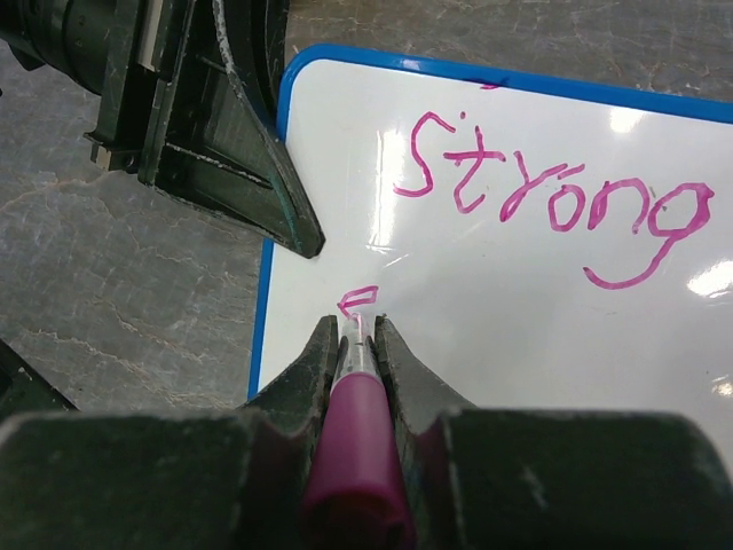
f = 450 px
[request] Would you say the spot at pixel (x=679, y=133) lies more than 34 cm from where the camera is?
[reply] No.
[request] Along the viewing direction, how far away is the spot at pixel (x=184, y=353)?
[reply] 12.2 in.
